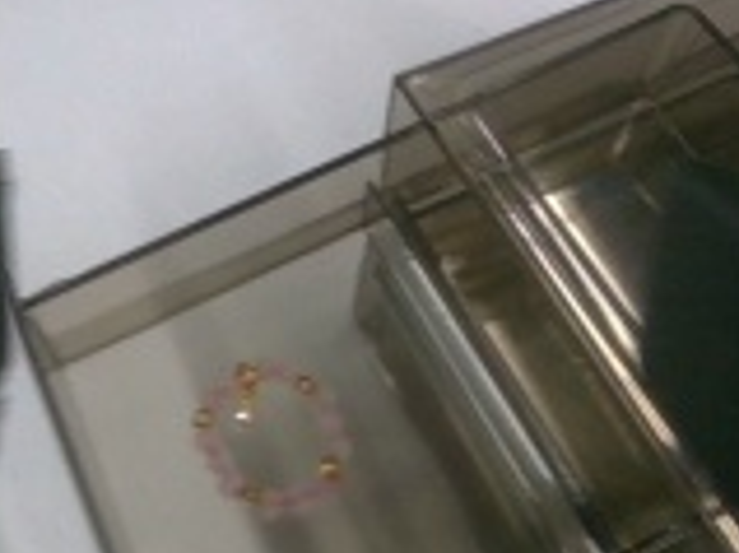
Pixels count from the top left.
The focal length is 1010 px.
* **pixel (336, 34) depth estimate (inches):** 12.0
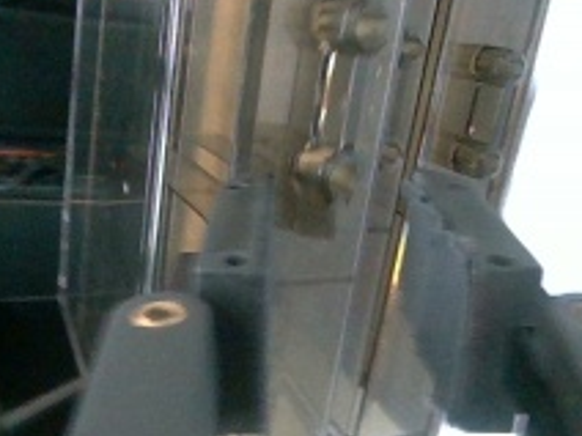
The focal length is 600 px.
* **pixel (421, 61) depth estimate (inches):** 5.9
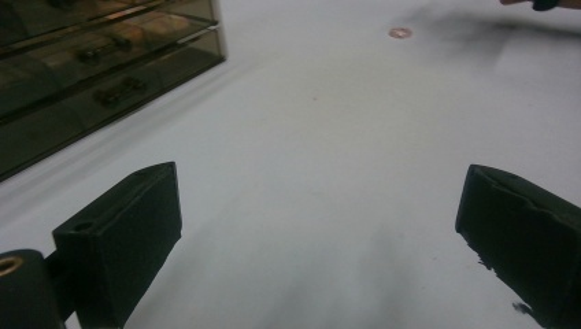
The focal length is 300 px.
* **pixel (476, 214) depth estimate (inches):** 3.3
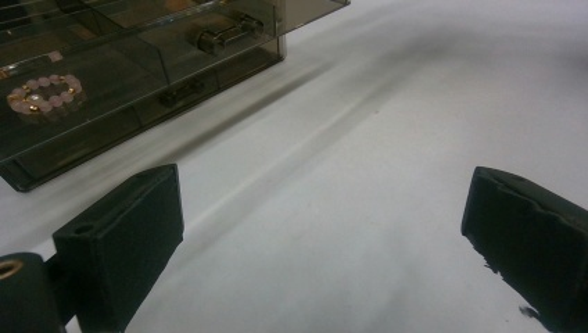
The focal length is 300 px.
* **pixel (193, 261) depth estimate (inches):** 6.1
